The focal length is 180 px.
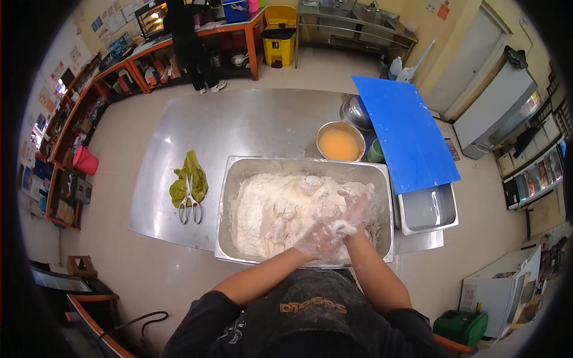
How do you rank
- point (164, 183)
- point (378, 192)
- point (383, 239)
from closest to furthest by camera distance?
point (383, 239) → point (378, 192) → point (164, 183)

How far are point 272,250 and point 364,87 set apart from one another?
775 millimetres

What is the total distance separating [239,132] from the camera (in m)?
0.769

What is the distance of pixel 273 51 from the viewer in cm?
196.0

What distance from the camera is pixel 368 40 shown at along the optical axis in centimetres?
171.0

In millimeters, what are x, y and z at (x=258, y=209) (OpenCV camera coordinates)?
(-123, 94, 558)

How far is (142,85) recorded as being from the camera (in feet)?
6.464

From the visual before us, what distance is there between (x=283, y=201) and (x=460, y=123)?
3.157 m

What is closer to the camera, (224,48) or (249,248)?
(249,248)

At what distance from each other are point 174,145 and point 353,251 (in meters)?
0.865

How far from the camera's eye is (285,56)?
204.5cm

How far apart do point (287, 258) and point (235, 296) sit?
0.138 metres

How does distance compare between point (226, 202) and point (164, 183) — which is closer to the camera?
point (226, 202)

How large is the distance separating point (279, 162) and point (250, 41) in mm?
1828

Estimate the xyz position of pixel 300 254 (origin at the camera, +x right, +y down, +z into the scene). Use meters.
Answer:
(0.004, 0.162, 0.373)

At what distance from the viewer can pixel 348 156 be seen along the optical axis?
2.161 feet

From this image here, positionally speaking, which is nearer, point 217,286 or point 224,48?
point 217,286

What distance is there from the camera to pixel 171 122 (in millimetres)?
790

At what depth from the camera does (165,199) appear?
24.85 inches

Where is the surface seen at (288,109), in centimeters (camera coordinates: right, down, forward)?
(-4.5, -32.9, 83.2)

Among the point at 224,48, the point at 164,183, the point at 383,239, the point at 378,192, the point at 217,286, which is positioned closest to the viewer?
the point at 217,286

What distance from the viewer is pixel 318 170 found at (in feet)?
2.012

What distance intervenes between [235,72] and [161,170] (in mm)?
1836
